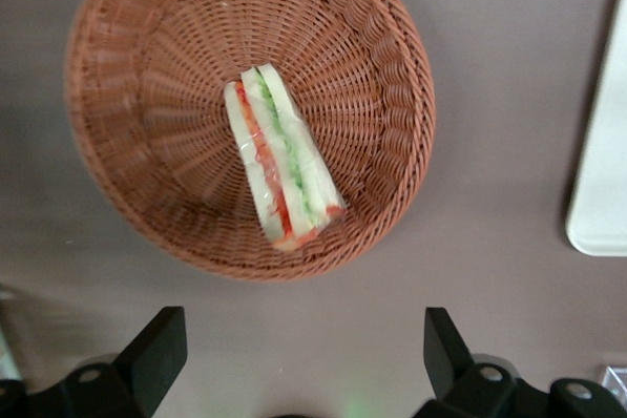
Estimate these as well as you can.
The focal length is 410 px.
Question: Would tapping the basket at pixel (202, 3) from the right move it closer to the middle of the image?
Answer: no

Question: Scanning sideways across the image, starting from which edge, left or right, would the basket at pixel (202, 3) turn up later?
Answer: right

